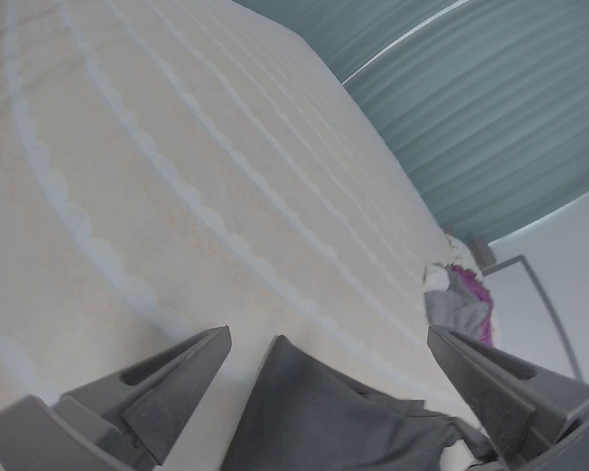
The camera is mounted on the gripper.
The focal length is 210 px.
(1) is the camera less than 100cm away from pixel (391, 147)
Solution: No
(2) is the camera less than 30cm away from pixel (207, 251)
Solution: Yes
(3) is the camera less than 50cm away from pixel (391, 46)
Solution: No
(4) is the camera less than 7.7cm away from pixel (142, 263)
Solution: No
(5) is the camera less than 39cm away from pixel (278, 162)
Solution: Yes
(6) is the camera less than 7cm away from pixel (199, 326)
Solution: No
